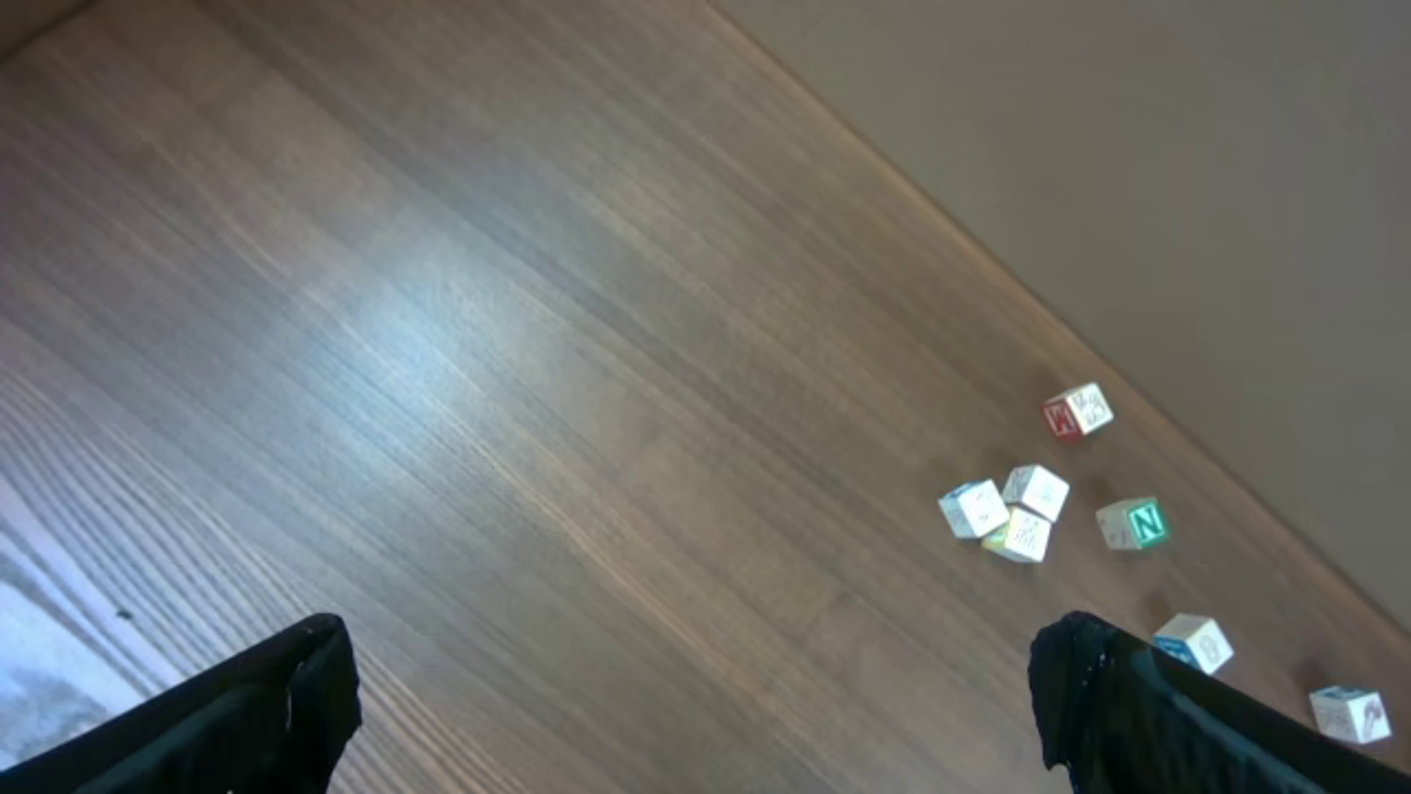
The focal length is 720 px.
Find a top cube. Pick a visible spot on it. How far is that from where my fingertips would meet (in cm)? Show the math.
Where the fingertips would meet: pixel (701, 652), depth ≈ 9.5 cm
Top cube: pixel (1074, 411), depth ≈ 52.6 cm
Ahead = object depth - fingertip depth = 52.6 - 9.5 = 43.1 cm
Right of the fingertips ≈ 27.1 cm
Down from the fingertips ≈ -2.5 cm
Distance = √(ahead² + right² + down²) = √(43.1² + 27.1² + (-2.5)²) = 51.0 cm
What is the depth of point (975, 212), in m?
0.562
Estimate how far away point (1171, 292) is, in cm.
50.3
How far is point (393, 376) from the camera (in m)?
0.459
